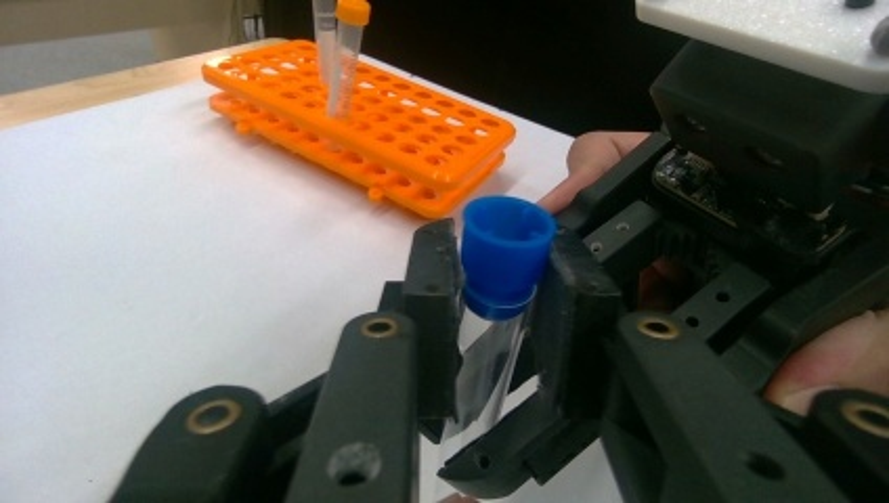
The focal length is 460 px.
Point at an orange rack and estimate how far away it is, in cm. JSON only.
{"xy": [416, 145], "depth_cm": 32.8}
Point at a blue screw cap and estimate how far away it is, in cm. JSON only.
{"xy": [508, 225], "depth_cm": 9.9}
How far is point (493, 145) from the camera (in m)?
0.35
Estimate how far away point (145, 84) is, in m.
0.47
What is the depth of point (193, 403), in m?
0.06
